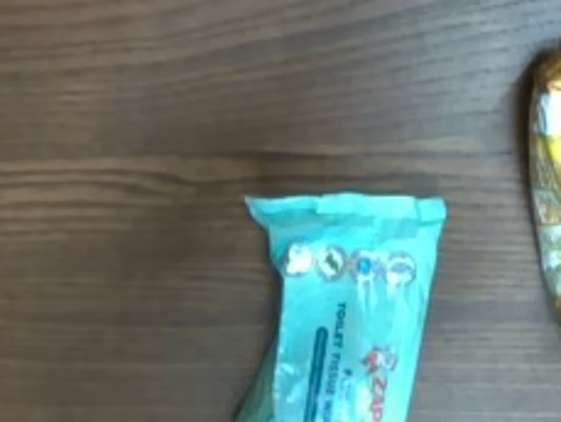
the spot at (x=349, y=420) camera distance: 34.0 cm
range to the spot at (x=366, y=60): 34.8 cm
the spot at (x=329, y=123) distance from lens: 35.4 cm
